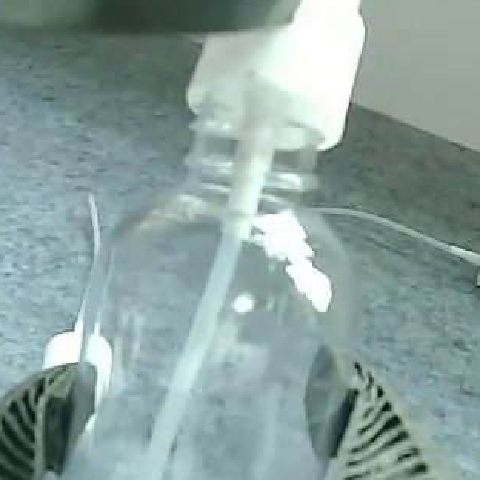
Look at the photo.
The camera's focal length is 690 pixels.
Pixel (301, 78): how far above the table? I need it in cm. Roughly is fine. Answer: 17
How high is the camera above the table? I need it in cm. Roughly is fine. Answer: 21
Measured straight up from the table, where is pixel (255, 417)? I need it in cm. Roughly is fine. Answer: 12
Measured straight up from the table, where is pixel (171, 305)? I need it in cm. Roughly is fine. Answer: 13
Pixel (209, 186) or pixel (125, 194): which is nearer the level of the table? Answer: pixel (125, 194)
